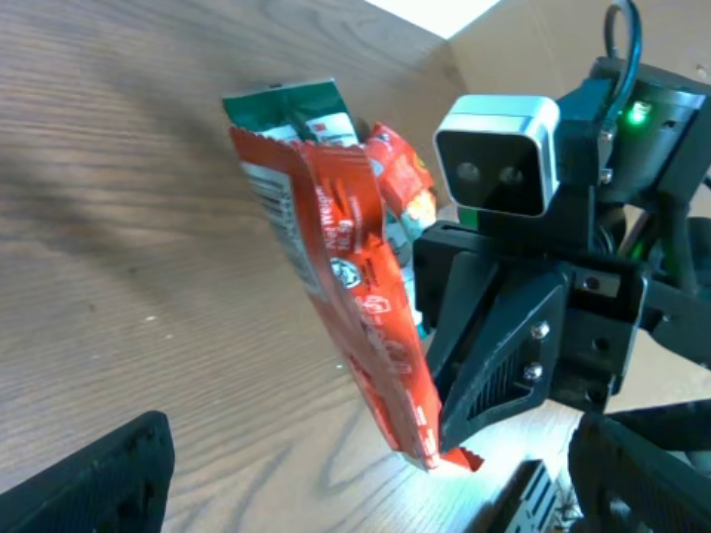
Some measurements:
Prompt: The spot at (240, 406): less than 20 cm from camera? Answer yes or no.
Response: No.

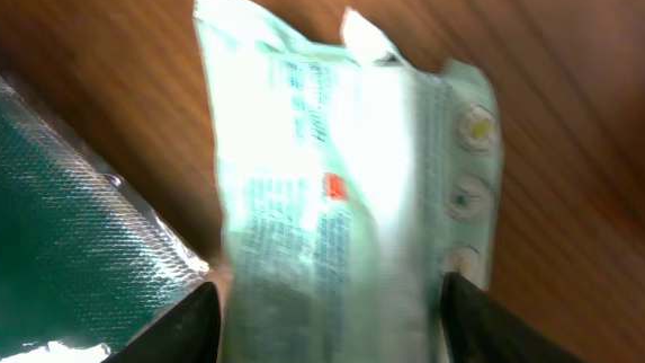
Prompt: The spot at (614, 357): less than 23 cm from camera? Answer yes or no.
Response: Yes.

